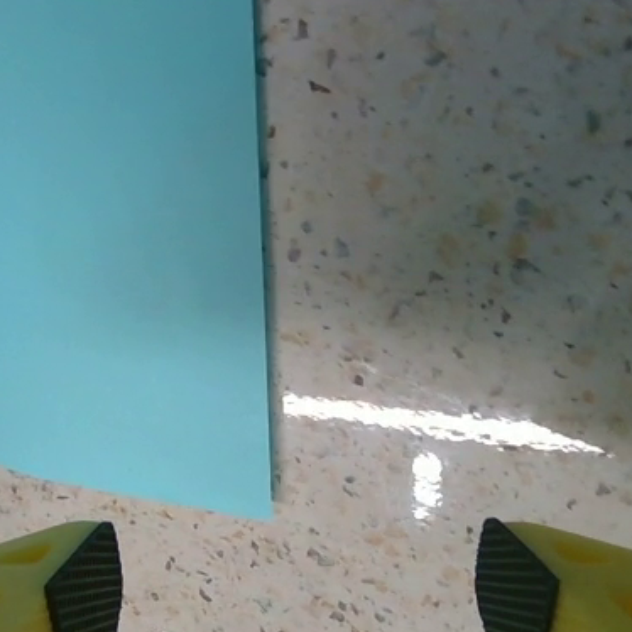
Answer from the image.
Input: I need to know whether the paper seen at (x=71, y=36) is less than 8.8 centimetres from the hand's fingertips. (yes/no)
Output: no
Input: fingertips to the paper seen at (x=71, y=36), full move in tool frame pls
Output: left 4.7 centimetres, up 6.3 centimetres, forward 7.9 centimetres
